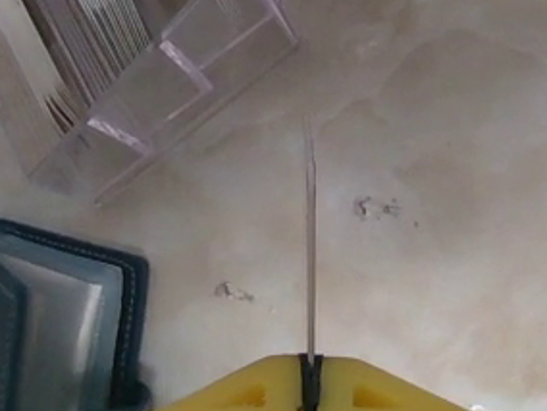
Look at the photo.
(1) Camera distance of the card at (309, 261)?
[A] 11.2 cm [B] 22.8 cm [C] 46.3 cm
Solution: B
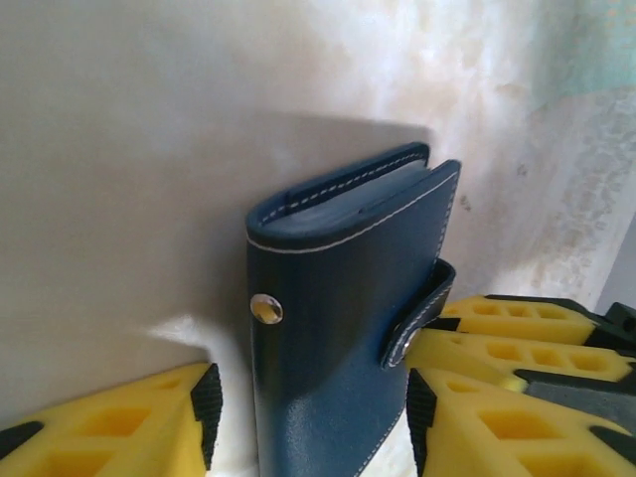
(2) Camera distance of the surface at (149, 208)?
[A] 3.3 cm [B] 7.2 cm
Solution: B
